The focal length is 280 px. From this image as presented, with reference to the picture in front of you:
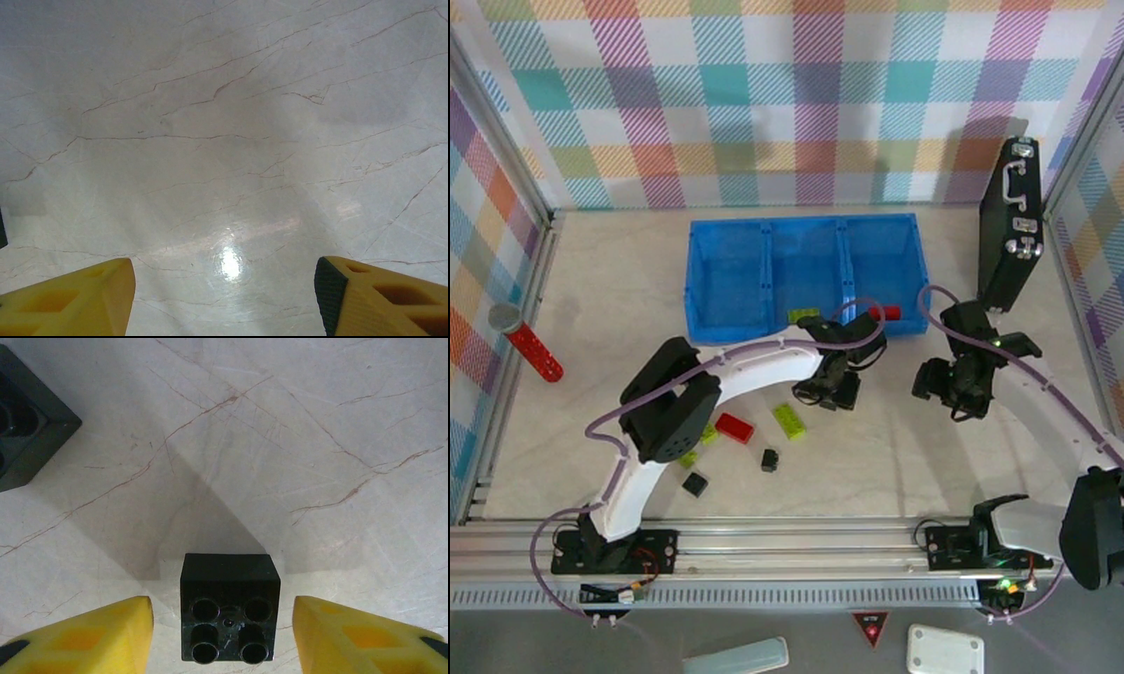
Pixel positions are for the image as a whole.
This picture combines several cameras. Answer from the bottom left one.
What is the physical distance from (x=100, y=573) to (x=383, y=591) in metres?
0.112

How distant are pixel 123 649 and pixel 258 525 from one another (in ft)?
0.190

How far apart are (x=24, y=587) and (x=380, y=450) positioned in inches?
5.57

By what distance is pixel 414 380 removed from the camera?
0.089m

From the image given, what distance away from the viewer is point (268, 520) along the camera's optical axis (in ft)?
0.330

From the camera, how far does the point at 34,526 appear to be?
0.099 metres

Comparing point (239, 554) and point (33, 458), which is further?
point (239, 554)

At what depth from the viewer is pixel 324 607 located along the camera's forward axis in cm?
7.9

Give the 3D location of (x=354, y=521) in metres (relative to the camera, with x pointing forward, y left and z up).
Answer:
(0.102, -0.050, -0.006)

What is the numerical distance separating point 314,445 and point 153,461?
0.056 m

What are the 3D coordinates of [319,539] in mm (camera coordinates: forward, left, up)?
(103, -37, -12)

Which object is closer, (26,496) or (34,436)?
(34,436)

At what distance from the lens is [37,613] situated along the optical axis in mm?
109

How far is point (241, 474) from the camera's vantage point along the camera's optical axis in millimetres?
96

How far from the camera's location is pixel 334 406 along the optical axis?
0.297 feet

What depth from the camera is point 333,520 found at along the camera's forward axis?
0.101 meters

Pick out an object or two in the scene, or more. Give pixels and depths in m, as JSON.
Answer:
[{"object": "black lego", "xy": [230, 580], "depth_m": 0.084}]
